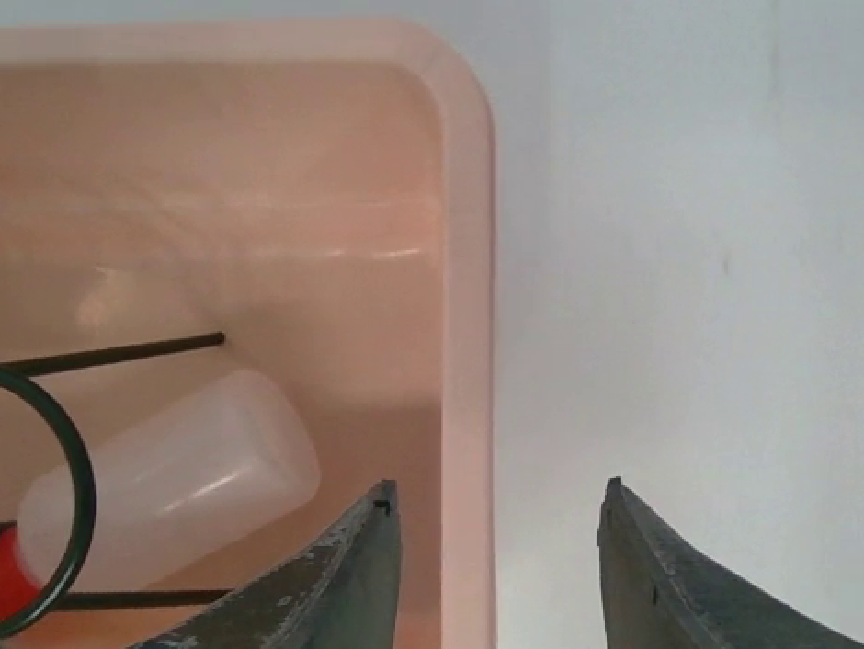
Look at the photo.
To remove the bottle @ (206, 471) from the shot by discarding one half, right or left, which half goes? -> Left.
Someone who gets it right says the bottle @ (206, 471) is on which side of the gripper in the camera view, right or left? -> Left.
